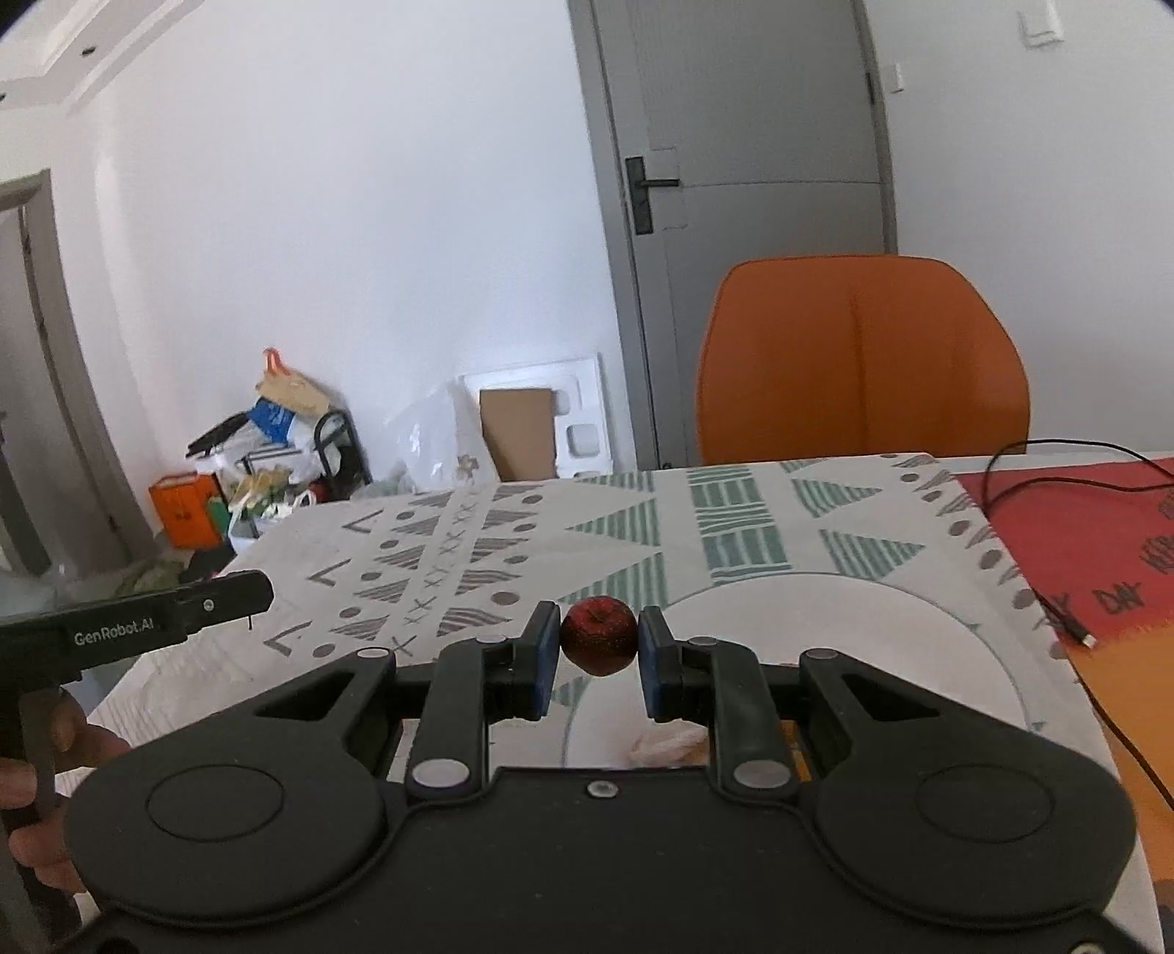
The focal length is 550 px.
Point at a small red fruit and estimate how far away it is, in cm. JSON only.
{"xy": [599, 635], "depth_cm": 12.2}
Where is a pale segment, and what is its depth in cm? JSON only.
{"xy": [665, 743], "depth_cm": 21.4}
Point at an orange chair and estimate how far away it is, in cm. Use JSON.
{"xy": [859, 360], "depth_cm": 67.0}
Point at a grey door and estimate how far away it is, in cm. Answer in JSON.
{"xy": [742, 184], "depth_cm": 135.9}
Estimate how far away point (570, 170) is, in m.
1.393
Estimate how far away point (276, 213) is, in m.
1.485
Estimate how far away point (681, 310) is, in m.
1.555
